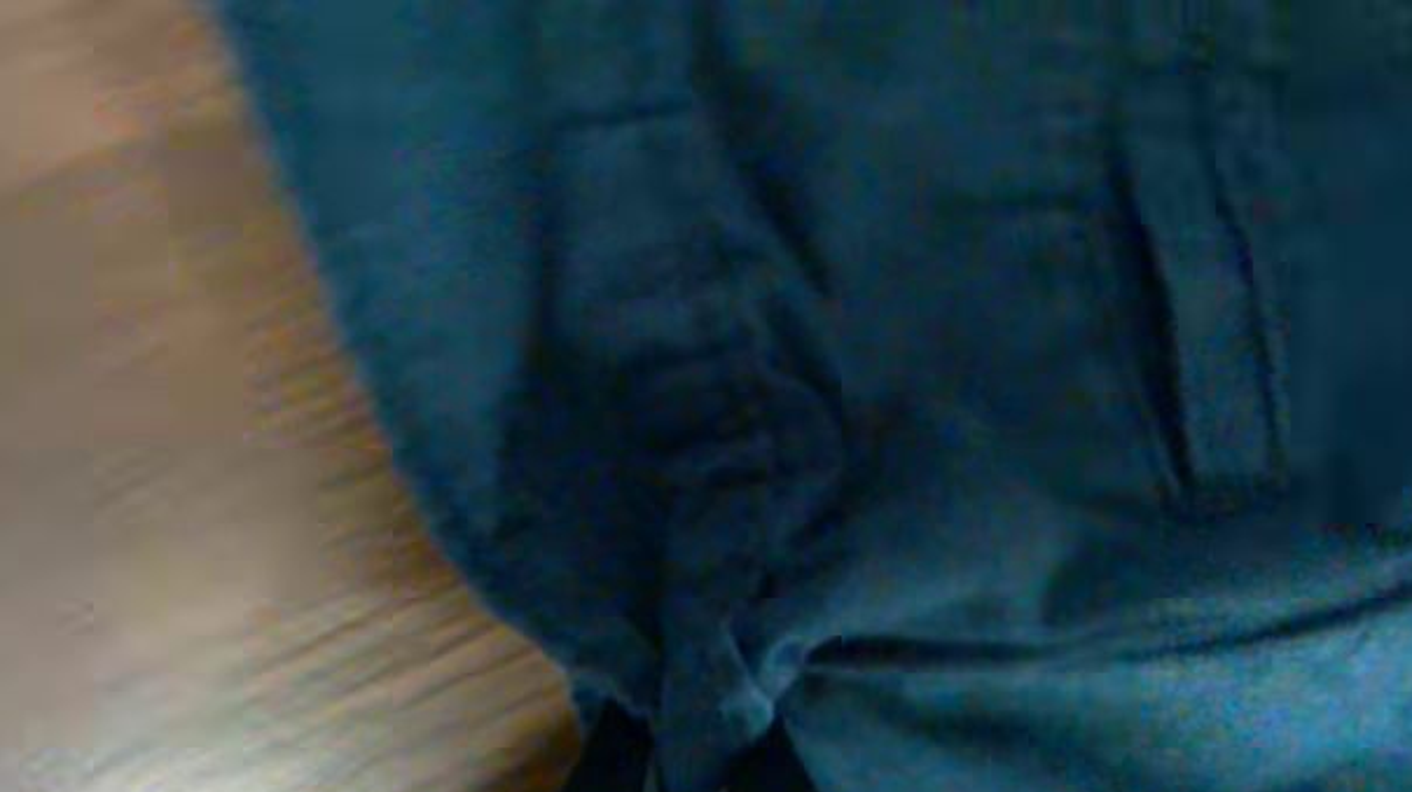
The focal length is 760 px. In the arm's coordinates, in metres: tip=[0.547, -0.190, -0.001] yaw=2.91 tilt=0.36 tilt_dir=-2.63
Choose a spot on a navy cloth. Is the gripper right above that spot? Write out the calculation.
Navy cloth: at (714, 536)
Spot straight below the gripper: (664, 643)
Gap right in the image ≈ 0.009 m
Gap up in the image ≈ 0.013 m
Image right, in the arm's axes = (cos(yaw), sin(yaw)) = (cos(2.91), sin(2.91)) = (-0.973, 0.230)
Image up, in the arm's axes = (-sin(yaw), cos(yaw)) = (-0.230, -0.973)
Move = gap right × image right + gap up × image up = 0.009 × (-0.973, 0.230) + 0.013 × (-0.230, -0.973) = (-0.012, -0.011) m
New position = tip + move = (0.547, -0.190) + (-0.012, -0.011) = (0.535, -0.201) m
Length of the move = √((-0.012)² + (-0.011)²) = 0.016 m
Lined up (within 0.02 m)? 0.016 < 0.02, so yes
